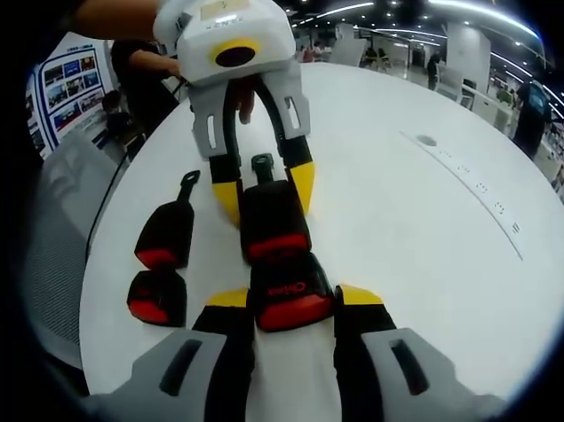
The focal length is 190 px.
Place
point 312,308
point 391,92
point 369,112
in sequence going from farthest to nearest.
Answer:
point 391,92 → point 369,112 → point 312,308

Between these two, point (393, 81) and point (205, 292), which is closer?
point (205, 292)

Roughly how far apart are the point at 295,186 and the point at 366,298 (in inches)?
4.26

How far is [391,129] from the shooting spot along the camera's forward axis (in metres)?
0.266

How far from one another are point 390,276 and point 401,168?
144mm

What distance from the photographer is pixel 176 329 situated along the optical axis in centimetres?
11.6

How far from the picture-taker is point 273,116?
0.144 metres

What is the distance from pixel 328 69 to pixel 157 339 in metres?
1.271

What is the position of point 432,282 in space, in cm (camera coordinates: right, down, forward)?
(12.1, 5.9, 10.7)

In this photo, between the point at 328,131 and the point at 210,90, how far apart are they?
0.214 m

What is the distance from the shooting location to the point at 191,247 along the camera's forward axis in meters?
0.173

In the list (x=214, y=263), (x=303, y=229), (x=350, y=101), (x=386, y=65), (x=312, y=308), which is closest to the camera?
(x=312, y=308)

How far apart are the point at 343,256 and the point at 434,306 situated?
9.1 centimetres

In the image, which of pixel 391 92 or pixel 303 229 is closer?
pixel 303 229

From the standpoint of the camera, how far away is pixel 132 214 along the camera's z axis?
23.3 cm

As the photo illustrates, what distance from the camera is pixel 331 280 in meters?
0.131

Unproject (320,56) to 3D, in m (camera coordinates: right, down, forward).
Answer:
(0.920, -3.864, 3.430)

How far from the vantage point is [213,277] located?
14.8cm

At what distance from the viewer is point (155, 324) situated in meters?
0.111

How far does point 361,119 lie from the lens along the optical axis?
30.4 centimetres

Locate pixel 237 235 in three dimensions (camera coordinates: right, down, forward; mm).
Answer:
(-42, 23, 174)

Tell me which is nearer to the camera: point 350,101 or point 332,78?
point 350,101

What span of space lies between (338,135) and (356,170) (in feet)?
0.311
